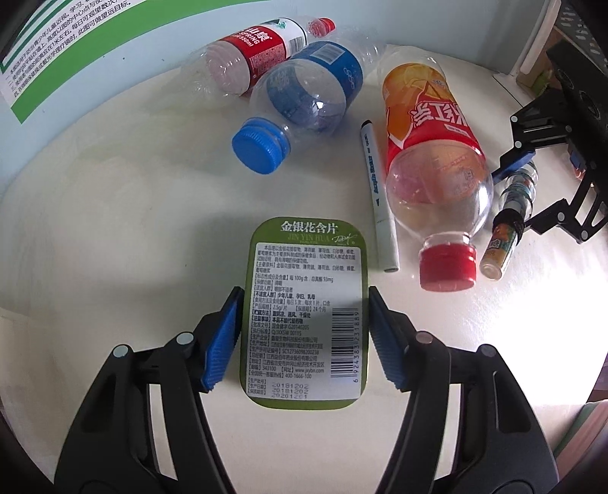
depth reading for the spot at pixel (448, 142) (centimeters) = 10
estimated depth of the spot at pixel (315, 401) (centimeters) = 8
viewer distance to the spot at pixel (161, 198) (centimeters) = 15
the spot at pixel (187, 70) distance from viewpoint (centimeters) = 22
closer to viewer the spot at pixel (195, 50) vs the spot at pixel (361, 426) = spot at pixel (361, 426)
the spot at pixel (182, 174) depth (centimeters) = 16
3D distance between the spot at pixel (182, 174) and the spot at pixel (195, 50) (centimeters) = 25
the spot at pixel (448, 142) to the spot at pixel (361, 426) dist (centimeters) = 16
